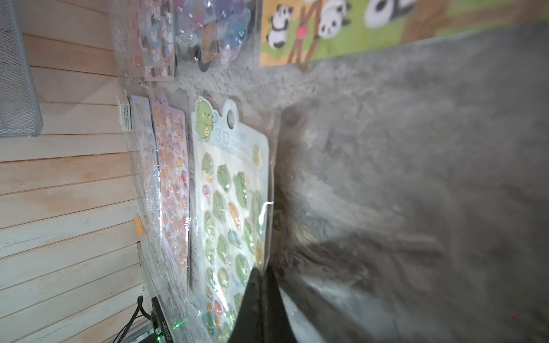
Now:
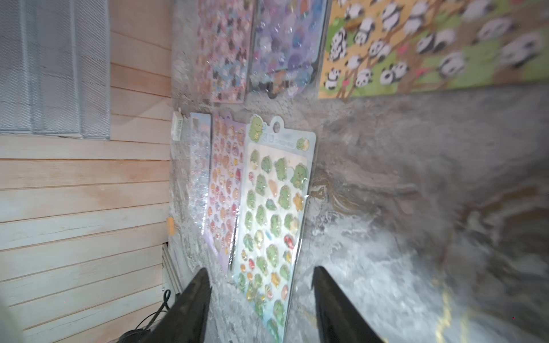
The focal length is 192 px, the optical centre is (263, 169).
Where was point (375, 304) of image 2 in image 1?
out of view
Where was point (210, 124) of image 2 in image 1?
[150, 110]
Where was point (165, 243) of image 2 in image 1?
[139, 243]
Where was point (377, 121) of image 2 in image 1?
[360, 106]
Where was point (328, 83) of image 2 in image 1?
[272, 36]
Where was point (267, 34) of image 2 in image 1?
out of view
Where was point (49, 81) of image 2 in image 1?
out of view
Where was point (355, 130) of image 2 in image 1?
[322, 122]
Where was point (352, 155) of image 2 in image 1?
[319, 167]
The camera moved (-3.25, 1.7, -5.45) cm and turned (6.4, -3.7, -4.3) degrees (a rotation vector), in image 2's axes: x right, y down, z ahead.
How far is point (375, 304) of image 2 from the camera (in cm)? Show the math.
In image 1: out of view, so can't triangulate
Depth by eye ≈ 11.4 cm
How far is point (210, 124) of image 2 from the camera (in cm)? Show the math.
In image 1: (150, 110)
Lens distortion: small
Corrected for the turn = (150, 110) rotated by (-6.4, 3.7, 4.3) degrees = (173, 127)
Parallax in x = 173 - 210 = -37 px
Pixels from centre = 173 - 263 = -90 px
Depth = (focal length * move right - pixels from centre * move ahead) / parallax = (192 * (-3.25) - (-90) * (-5.45)) / (-37) = (-624 - 490.5) / (-37) = -1114.5 / (-37) = 30.1 cm
